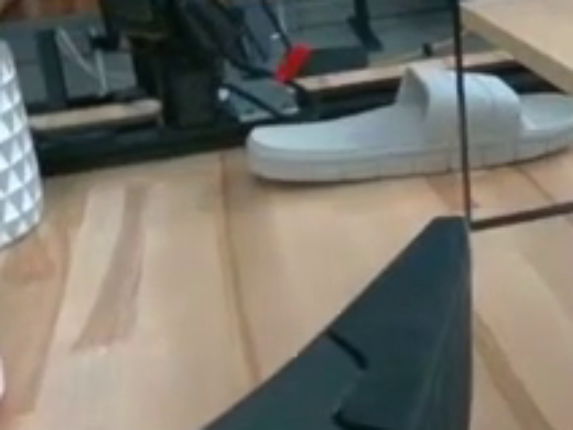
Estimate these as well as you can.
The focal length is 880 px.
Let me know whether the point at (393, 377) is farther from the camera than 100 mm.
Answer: no
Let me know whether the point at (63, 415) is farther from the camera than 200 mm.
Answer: yes
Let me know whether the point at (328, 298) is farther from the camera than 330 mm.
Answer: yes
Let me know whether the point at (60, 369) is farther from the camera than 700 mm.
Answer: no
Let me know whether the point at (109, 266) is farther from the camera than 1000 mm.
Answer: no
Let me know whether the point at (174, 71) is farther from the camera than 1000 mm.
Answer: no
